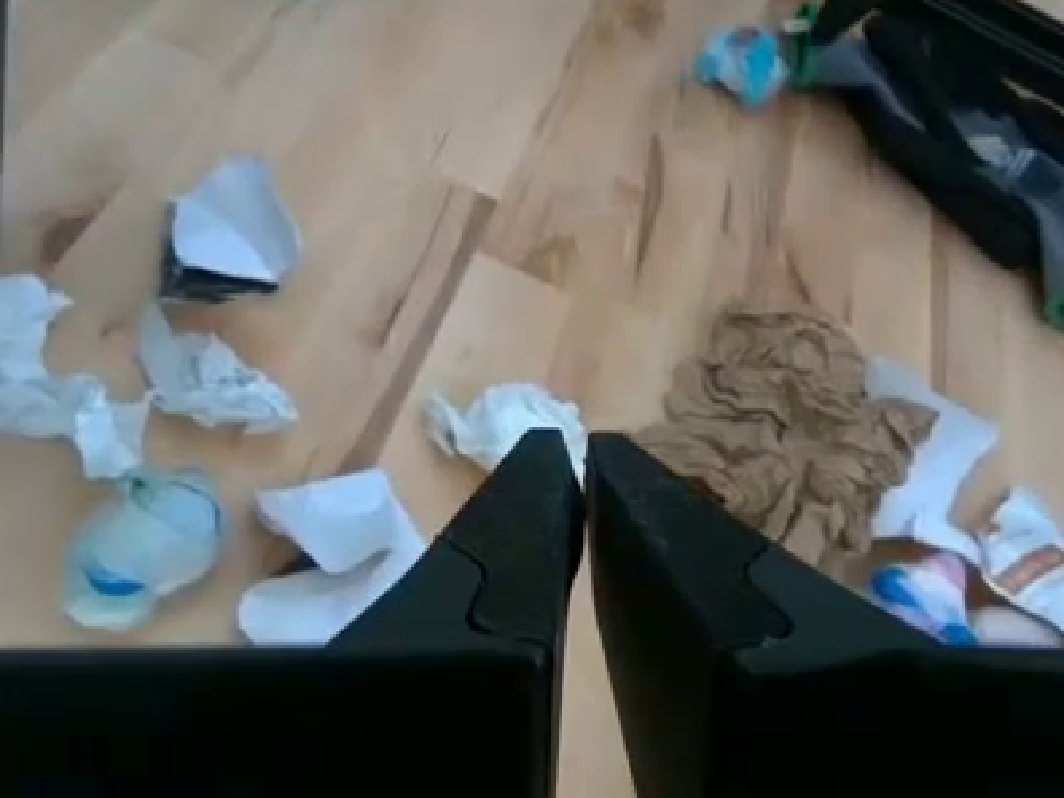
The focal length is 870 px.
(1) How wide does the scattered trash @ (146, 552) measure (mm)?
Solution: 30 millimeters
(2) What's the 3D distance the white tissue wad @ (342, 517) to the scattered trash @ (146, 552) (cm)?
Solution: 5.7 centimeters
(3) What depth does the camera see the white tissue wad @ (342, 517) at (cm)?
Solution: 26.6 centimeters
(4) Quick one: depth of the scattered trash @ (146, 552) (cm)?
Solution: 23.4 centimeters
